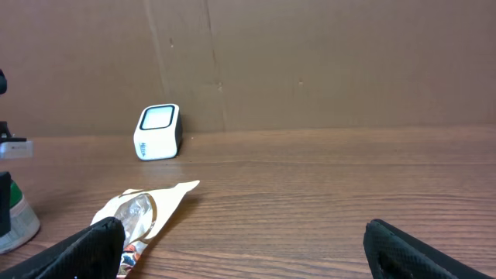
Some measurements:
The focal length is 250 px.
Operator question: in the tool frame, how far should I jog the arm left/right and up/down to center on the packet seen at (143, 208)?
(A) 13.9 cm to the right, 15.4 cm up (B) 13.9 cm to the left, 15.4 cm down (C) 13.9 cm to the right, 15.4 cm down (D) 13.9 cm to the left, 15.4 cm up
B
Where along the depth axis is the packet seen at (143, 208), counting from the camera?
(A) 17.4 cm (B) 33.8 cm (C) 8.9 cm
B
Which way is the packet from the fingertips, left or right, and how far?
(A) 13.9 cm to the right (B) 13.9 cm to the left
B
